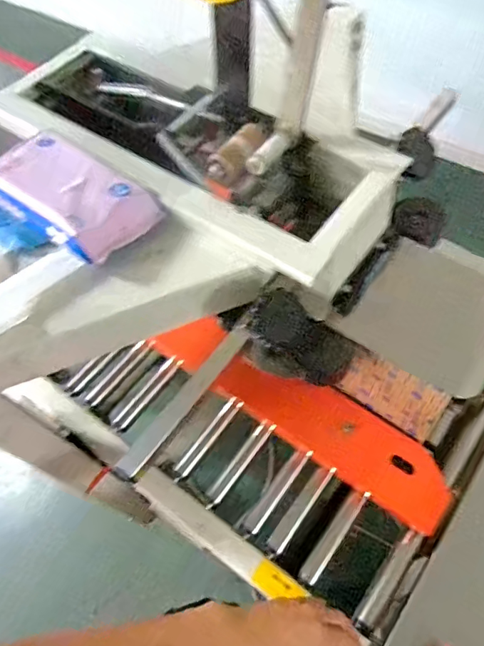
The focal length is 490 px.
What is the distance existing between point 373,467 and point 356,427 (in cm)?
6.4

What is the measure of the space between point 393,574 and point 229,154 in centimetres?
59.5

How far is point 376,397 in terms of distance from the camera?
649 mm

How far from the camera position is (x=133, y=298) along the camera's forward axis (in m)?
0.54

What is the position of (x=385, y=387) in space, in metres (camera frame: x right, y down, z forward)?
(0.187, 0.084, 0.612)

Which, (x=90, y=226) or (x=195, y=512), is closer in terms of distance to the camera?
(x=90, y=226)

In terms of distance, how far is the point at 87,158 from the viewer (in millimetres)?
606

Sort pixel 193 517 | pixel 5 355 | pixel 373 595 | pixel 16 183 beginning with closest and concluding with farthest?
pixel 5 355 < pixel 16 183 < pixel 373 595 < pixel 193 517

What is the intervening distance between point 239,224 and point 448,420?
461mm

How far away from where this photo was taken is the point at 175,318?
1.894 ft

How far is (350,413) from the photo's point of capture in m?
0.71

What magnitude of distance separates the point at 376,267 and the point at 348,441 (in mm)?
277

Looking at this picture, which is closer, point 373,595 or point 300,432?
point 373,595

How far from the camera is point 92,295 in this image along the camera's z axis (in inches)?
21.42

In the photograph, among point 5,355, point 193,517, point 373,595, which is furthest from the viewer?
point 193,517

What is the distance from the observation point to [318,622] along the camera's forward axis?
1.534ft

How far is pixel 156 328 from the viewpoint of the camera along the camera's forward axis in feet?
1.90

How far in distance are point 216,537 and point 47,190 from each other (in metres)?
0.52

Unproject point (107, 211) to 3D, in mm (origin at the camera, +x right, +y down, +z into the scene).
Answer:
(-145, -121, 558)

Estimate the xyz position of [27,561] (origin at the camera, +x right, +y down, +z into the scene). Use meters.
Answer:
(-0.583, 0.660, 1.394)

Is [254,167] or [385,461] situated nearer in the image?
[254,167]

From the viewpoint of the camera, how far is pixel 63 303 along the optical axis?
0.55 metres

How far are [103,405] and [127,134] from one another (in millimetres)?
445
